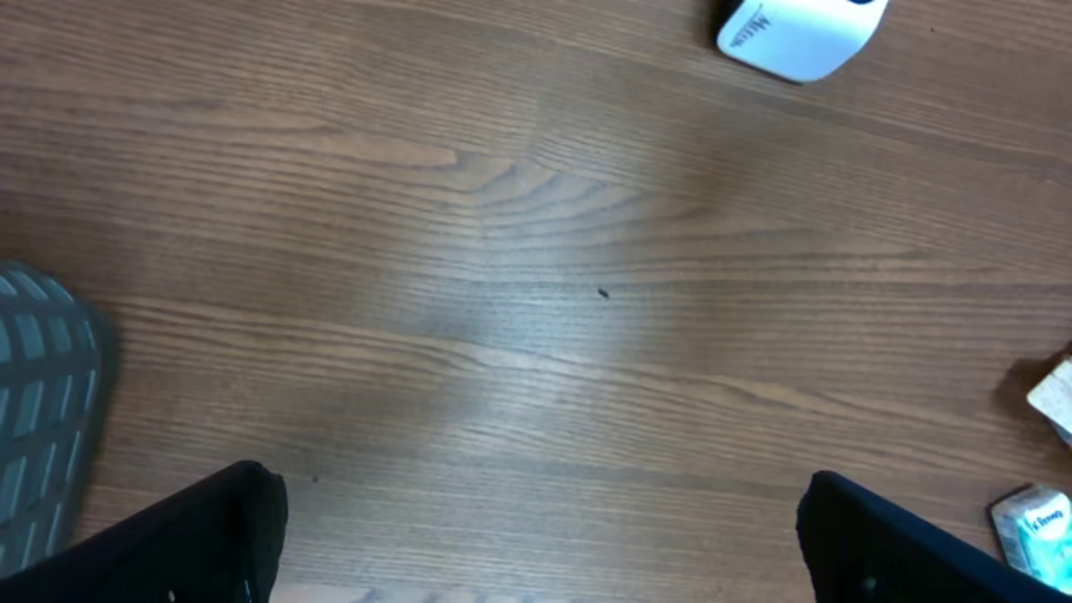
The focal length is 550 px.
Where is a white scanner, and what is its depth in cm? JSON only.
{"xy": [794, 39], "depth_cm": 35.8}
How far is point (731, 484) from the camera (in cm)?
39.1
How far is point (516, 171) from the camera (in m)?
0.363
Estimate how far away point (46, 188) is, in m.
0.309
